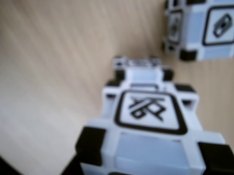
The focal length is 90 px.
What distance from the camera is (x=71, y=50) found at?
5.72 inches

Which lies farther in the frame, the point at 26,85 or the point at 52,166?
the point at 52,166

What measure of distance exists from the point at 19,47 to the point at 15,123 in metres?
0.18

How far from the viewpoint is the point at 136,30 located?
13.2cm

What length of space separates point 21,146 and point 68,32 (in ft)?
1.07

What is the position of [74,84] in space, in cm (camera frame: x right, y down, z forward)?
(-7.4, -0.6, 16.7)

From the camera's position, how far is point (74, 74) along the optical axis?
0.16m

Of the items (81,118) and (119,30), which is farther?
(81,118)

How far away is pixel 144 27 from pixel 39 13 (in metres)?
0.15

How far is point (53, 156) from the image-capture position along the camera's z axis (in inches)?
9.95

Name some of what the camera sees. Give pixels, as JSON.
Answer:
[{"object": "held cube", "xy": [148, 120]}]

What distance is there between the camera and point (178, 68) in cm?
14.9

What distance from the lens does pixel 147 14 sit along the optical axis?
12.4cm

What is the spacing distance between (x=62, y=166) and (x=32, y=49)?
0.32m

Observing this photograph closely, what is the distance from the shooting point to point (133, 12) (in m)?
0.12

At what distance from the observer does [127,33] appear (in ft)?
0.44

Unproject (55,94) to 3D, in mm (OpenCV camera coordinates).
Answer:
(-116, 13, 177)
